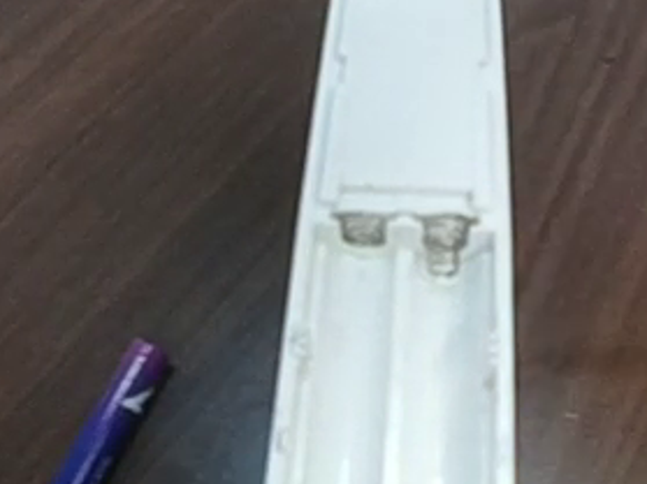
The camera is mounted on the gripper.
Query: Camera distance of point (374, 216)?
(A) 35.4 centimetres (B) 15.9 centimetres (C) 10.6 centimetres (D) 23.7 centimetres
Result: (C)
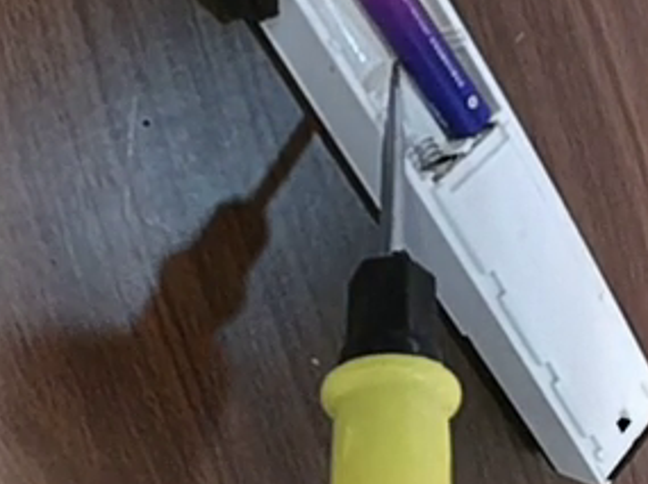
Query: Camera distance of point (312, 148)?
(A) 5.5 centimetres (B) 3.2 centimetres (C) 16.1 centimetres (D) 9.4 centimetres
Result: (C)
